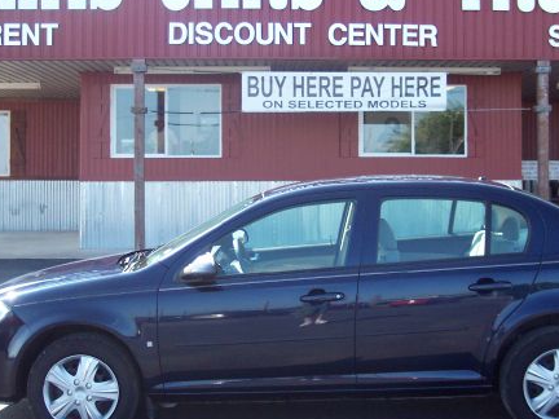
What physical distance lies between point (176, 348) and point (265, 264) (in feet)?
2.40

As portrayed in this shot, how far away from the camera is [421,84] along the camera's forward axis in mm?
13817

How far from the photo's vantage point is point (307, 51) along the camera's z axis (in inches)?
534

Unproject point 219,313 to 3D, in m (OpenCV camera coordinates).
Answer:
(-0.36, 0.62, 4.90)

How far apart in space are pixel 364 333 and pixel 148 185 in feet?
35.3

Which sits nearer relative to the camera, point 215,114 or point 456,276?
point 456,276

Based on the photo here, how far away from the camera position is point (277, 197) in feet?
17.0

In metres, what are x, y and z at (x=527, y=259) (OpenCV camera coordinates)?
(1.54, 0.31, 4.99)

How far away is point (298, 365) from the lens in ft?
16.2

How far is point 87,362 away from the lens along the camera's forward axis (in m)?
4.97

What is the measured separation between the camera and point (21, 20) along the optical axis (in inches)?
535

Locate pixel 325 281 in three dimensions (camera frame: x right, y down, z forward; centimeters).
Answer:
(28, 43, 491)

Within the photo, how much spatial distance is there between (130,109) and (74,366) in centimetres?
1067

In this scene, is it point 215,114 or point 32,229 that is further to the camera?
point 32,229

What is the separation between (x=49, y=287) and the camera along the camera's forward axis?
200 inches

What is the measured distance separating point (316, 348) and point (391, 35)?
9481 millimetres

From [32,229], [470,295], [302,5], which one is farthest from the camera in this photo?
[32,229]

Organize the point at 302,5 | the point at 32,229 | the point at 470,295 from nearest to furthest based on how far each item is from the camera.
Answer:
1. the point at 470,295
2. the point at 302,5
3. the point at 32,229

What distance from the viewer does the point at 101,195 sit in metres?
15.3

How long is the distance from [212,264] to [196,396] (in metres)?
0.81

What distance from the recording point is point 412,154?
15.1m

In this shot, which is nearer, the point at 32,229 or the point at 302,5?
the point at 302,5

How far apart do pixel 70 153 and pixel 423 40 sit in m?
10.2
